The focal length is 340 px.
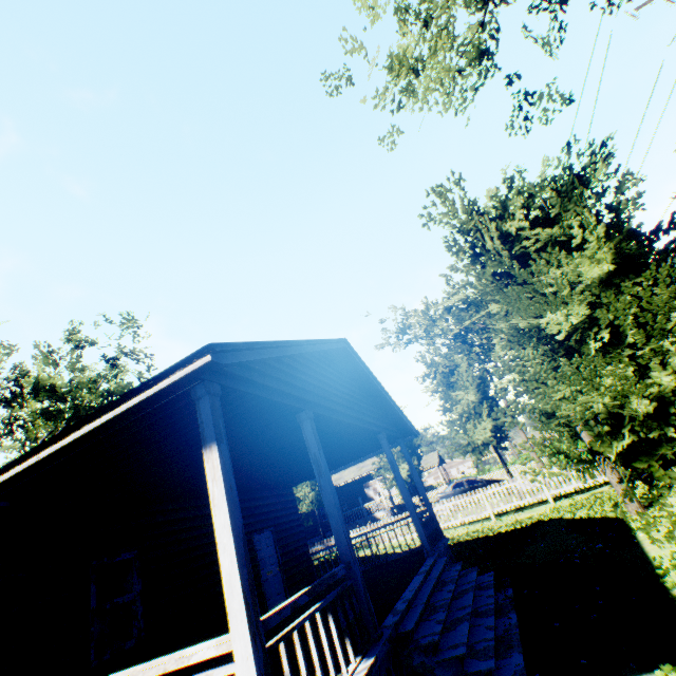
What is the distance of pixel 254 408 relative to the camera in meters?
5.23

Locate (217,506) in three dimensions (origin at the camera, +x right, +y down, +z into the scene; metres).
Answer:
(-1.22, 1.70, 3.42)

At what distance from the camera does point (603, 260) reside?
410 centimetres

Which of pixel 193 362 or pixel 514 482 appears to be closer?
pixel 193 362

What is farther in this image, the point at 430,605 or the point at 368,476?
the point at 368,476

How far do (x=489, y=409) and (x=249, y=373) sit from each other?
55.6ft

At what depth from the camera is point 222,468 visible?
3.56 m

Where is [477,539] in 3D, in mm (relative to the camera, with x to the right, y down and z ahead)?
(5622, 8083, 13578)

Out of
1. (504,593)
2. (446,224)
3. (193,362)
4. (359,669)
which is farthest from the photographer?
(504,593)

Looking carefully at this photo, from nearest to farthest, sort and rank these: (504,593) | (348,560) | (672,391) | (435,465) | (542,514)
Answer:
(672,391), (348,560), (504,593), (542,514), (435,465)

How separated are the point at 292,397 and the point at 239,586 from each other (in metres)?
3.08

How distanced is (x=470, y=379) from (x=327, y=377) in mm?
12906

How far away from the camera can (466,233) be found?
5.48 metres

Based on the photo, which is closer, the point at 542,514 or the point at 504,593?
the point at 504,593

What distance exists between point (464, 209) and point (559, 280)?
212cm

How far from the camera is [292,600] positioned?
3.60 metres

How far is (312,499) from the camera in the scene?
2105 centimetres

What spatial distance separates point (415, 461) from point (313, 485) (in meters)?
6.53

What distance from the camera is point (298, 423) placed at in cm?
666

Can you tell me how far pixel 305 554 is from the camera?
1250cm

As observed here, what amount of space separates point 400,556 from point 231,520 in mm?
10331

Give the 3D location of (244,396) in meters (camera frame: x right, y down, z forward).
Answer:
(-1.31, 0.82, 4.75)

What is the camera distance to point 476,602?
265 inches
